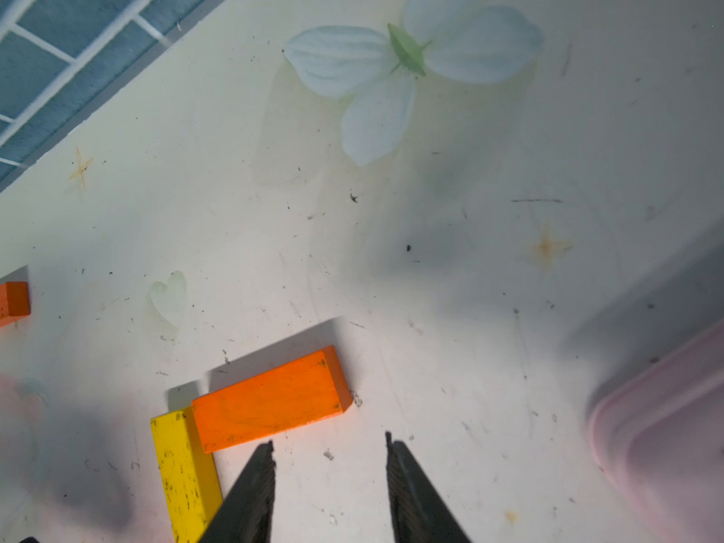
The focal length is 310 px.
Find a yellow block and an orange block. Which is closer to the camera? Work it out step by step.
Yellow block: pixel (188, 468), depth: about 17.4 cm
Orange block: pixel (296, 394), depth: about 14.7 cm
Comparison: 14.7 < 17.4
Closer to the camera: orange block
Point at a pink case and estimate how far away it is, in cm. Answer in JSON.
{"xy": [670, 428], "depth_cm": 8.6}
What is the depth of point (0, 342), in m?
0.305
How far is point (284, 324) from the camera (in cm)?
16.7
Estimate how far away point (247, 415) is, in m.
0.159
